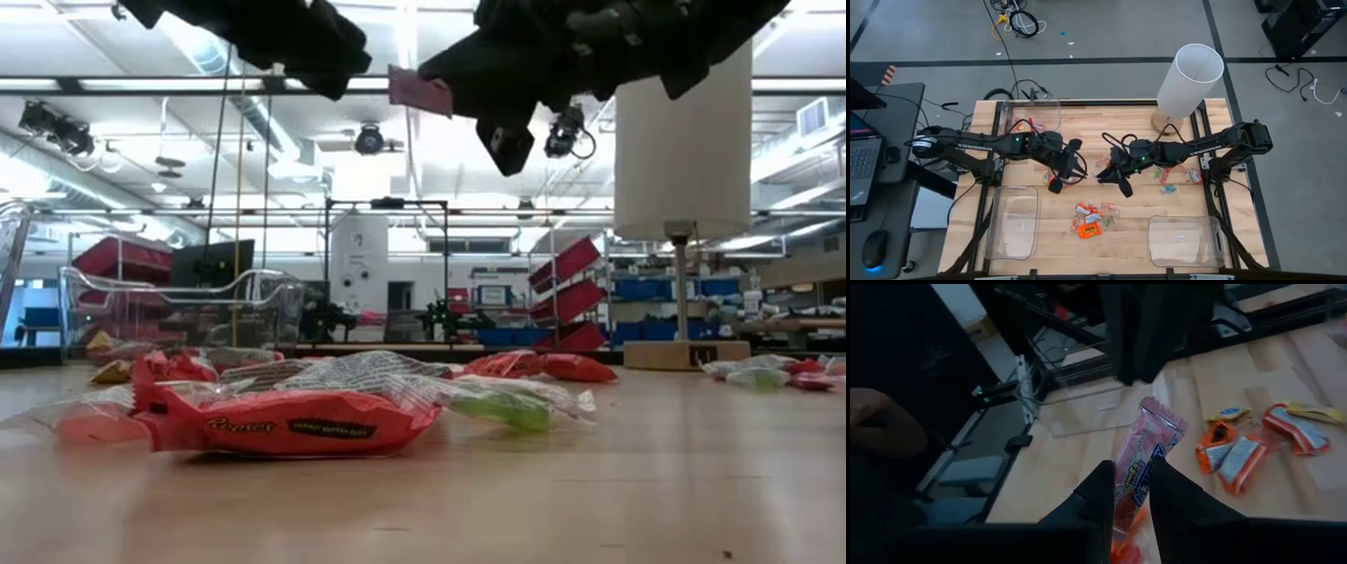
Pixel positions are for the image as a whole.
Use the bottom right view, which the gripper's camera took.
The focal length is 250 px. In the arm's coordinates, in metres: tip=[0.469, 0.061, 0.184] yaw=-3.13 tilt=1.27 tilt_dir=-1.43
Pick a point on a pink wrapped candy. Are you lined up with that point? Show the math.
Pink wrapped candy: pixel (1141, 452)
Where the gripper would land if it went straight down: (1124, 468)
Gap right in the picture ≈ 0.008 m
Gap up in the picture ≈ 0.005 m
Picture right, in the arm's axes = (cos(yaw), sin(yaw)) = (cos(-3.13), sin(-3.13)) = (-1.000, -0.012)
Picture up, in the arm's axes = (-sin(yaw), cos(yaw)) = (0.012, -1.000)
Move = gap right * picture right + gap up * picture up = 0.008 * (-1.000, -0.012) + 0.005 * (0.012, -1.000) = (-0.008, -0.005) m
Target = tip + move = (0.469, 0.061) + (-0.008, -0.005) = (0.461, 0.056) m
Length of the move = sqrt((-0.008)^2 + (-0.005)^2) = 0.009 m
Lined up (within 0.02 m)? 0.009 < 0.02, so yes
